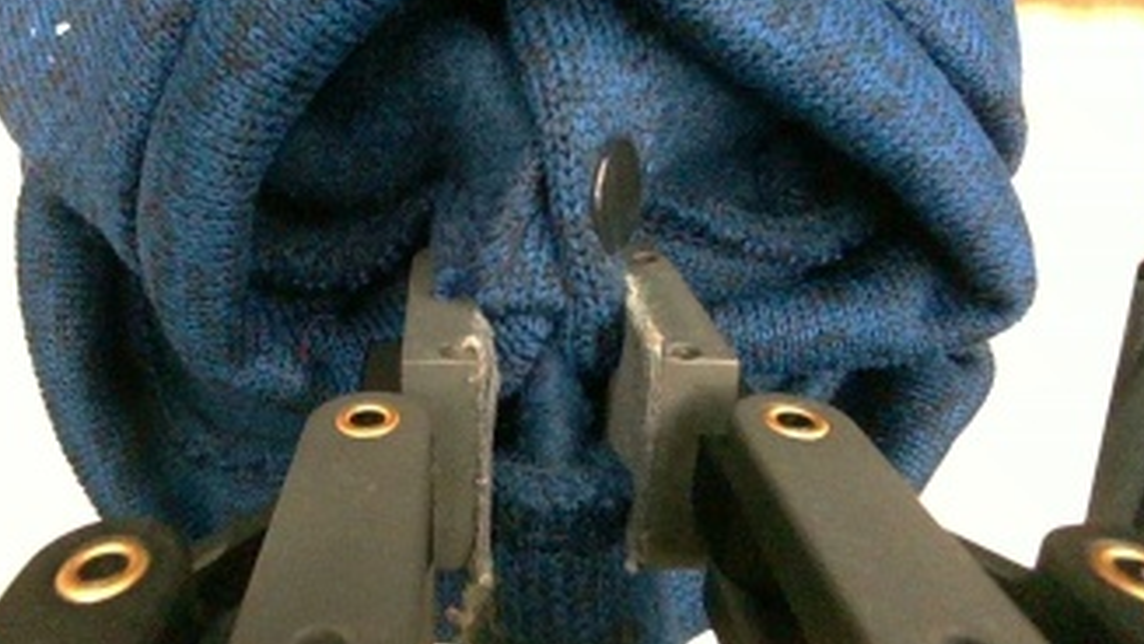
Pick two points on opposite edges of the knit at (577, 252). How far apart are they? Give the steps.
True size ≈ 12.7 cm
Opposite edges: (19, 252), (1030, 252)
Apparent size = 1030 − 19 = 1011 px
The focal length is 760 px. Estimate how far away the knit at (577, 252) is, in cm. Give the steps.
Depth = focal length × true size / apparent size = 760 × 12.7 / 1011 = 9.5 cm
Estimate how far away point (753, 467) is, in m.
0.066
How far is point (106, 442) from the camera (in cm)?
10.3
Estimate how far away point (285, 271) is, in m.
0.094
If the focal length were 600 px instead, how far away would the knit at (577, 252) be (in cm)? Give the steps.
Depth = focal length × true size / apparent size = 600 × 12.7 / 1011 = 7.5 cm
